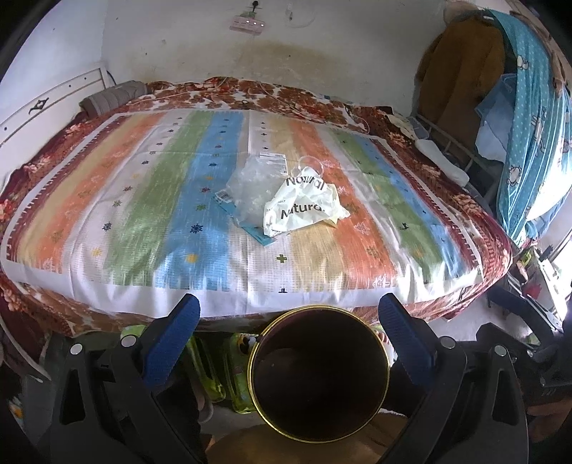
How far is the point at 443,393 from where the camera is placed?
0.149 ft

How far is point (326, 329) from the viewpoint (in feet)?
1.384

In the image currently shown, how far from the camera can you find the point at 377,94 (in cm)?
114.8

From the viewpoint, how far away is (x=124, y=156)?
46.9cm

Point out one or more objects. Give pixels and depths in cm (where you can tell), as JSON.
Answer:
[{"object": "striped bedspread", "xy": [142, 199], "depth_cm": 37.7}, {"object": "clear plastic wrapper", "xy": [250, 186]}]

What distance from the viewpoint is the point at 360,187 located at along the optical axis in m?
0.598

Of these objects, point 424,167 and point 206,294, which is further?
point 424,167

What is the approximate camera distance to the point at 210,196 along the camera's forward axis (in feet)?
1.398

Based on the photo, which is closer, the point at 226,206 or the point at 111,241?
the point at 111,241

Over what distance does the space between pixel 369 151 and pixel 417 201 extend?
34.0 centimetres

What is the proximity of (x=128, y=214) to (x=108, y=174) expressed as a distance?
206 millimetres

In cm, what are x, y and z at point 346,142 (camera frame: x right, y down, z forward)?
(23.9, -39.1, 84.0)

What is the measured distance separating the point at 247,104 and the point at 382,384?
116.2 centimetres

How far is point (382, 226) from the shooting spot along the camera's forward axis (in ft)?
1.615

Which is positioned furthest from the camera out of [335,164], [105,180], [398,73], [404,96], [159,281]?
[404,96]

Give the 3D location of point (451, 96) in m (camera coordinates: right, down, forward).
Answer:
(0.966, -0.835, 0.832)

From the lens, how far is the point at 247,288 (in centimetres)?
32.1

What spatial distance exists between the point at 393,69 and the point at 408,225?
122.6 cm
